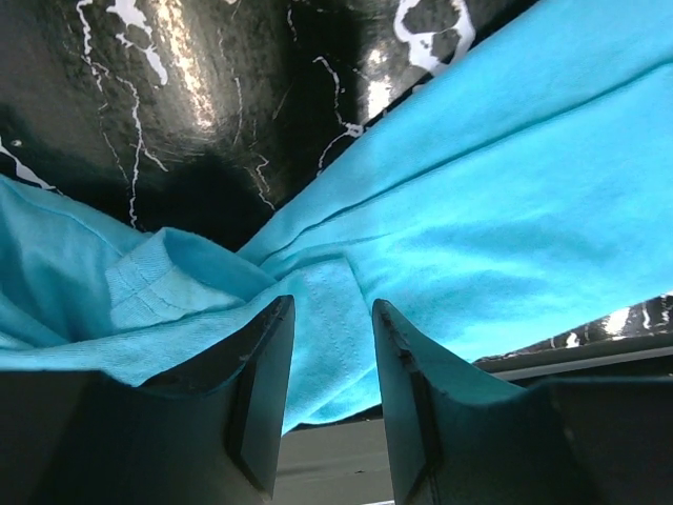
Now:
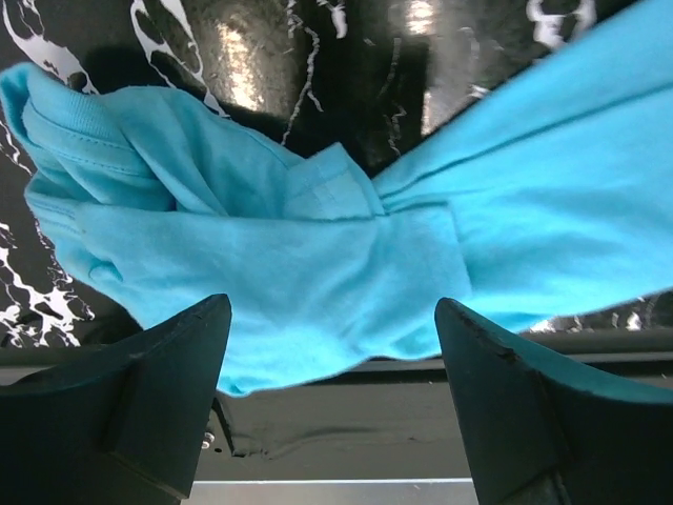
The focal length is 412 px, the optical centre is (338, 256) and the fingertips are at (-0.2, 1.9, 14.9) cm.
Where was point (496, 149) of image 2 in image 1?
[388, 192]
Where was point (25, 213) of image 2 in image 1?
out of view
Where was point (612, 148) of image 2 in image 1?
[522, 178]
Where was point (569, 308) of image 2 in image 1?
[494, 351]
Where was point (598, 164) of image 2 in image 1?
[508, 196]
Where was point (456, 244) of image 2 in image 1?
[361, 302]
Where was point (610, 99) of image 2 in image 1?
[511, 124]
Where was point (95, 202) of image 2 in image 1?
out of view
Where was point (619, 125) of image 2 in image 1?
[526, 153]
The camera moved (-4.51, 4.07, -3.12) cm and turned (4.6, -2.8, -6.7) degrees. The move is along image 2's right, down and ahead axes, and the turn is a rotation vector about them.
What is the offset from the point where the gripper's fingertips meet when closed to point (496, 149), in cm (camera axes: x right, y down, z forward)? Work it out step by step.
Same point in image 1: (388, 192)
Lens distortion: small
Without the rotation = (388, 192) rotated by (-4.6, 2.8, 6.7) degrees = (413, 233)
Shift in y = 233 - 149 = 84 px
Pixels from centre = 233 - 256 = -23 px
Depth = (focal length · move down - pixels from centre · move ahead) / shift = (412 · 4.07 - (-23) · (-3.12)) / 84 = (1676.84 - 71.76) / 84 = 1605.08 / 84 = 19.1 cm
Right of the camera = (x - centre x) · depth / focal length = (496 - 338) · 19.1 / 412 = 7.3 cm
Down from the camera = (y - centre y) · depth / focal length = (149 - 256) · 19.1 / 412 = -5.0 cm
Offset = (right, down, depth) - fingertips = (7.3, -5.0, 19.1) - (-0.2, 1.9, 14.9) = (7.5, -6.9, 4.2) cm
Between the fingers? no
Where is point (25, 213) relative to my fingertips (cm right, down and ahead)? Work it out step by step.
Same point in image 1: out of view, so can't triangulate
Depth by eye ≈ 22.2 cm
Right of the camera ≈ -17.1 cm
Down from the camera ≈ -2.4 cm
Offset = (right, down, depth) - fingertips = (-17.1, -2.4, 22.2) - (-0.2, 1.9, 14.9) = (-16.9, -4.3, 7.3) cm
Between the fingers? no
